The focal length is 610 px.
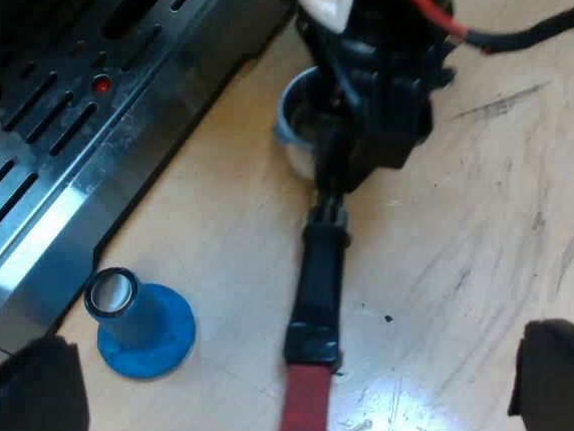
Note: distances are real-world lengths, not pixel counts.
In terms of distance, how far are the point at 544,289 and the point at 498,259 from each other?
28mm

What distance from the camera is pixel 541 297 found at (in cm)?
32.8

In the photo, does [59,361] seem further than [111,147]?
No

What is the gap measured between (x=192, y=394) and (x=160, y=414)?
19 mm

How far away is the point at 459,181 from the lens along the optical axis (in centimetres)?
36.2

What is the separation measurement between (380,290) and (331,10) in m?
0.161

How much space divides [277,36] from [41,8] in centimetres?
14.7

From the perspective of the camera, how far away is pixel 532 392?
0.341ft

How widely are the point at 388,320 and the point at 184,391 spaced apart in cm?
11.5

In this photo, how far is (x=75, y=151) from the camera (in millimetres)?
317

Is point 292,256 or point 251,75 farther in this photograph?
point 251,75

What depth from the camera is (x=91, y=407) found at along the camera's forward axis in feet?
1.031

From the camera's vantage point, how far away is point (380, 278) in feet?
1.108

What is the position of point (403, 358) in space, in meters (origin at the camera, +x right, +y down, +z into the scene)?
(0.062, 0.075, 0.318)

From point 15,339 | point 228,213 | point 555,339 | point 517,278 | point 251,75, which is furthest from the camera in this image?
point 251,75

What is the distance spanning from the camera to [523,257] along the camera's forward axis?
33.9 centimetres

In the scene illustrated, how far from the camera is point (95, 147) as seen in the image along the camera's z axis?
1.046ft

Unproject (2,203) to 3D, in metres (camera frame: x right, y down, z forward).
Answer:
(-0.141, -0.006, 0.305)

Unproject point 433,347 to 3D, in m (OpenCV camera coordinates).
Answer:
(0.077, 0.070, 0.320)

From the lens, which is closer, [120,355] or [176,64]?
[120,355]

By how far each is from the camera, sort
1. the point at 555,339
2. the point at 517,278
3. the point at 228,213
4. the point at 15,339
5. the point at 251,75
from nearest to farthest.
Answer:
the point at 555,339, the point at 15,339, the point at 517,278, the point at 228,213, the point at 251,75

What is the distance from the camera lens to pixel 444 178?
363mm

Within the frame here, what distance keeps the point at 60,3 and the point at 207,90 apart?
0.318ft
